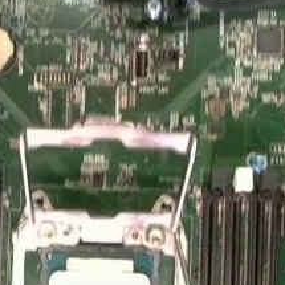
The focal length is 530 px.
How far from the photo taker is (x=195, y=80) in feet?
0.776

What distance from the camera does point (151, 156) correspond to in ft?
0.772

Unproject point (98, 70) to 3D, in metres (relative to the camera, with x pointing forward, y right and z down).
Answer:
(0.232, -0.020, -0.032)

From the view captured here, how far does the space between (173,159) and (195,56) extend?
0.047 m

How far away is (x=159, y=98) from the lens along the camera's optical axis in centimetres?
23.5

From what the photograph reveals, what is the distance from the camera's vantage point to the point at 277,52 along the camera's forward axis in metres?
0.240

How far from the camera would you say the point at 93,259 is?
225 mm

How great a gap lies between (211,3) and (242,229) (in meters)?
0.097

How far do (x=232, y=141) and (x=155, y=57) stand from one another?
50 mm

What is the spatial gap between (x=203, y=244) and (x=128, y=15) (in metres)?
0.106

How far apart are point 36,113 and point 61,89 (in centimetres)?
1.5

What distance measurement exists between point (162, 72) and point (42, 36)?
0.181ft

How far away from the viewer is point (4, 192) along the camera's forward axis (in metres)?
0.227

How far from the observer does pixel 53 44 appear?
0.753 ft

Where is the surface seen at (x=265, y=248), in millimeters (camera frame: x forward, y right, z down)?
(236, 52, 45)

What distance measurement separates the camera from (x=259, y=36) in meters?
0.239

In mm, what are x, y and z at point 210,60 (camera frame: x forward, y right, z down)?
(237, 29, -37)

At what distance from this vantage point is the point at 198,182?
0.236 m
